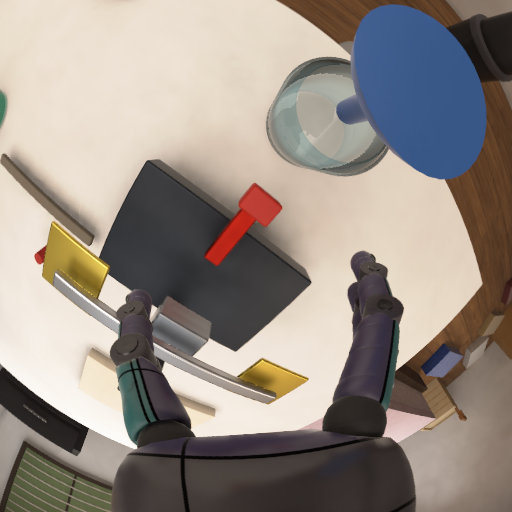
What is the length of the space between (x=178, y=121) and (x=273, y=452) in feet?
0.802

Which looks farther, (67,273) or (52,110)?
(52,110)

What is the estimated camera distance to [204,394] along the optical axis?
0.376 meters

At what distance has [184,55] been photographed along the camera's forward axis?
6.21 inches

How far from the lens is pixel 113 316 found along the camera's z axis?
101 mm

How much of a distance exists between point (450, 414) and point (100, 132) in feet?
13.308

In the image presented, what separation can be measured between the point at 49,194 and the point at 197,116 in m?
0.223

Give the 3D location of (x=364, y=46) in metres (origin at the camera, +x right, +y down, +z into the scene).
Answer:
(0.030, -0.058, 0.039)

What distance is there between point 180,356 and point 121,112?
0.239 m

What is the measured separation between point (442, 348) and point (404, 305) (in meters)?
2.299

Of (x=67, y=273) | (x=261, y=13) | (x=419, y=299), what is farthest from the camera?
(x=419, y=299)

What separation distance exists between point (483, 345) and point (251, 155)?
3.507m

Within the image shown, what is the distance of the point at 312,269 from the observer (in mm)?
266

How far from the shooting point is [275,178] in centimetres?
22.0

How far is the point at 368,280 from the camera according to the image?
0.069 meters

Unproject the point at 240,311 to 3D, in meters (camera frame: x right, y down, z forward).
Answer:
(-0.015, 0.054, 0.217)

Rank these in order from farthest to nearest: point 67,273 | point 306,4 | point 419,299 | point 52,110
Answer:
point 306,4 > point 419,299 > point 52,110 > point 67,273

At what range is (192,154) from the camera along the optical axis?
0.205m

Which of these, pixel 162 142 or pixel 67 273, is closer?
pixel 67 273

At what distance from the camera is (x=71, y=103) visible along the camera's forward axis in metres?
0.161

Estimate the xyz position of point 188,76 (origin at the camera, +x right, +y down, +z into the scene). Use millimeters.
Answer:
(-67, -178, 169)

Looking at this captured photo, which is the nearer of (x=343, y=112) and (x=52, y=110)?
(x=343, y=112)

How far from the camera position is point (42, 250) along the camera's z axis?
0.655 feet
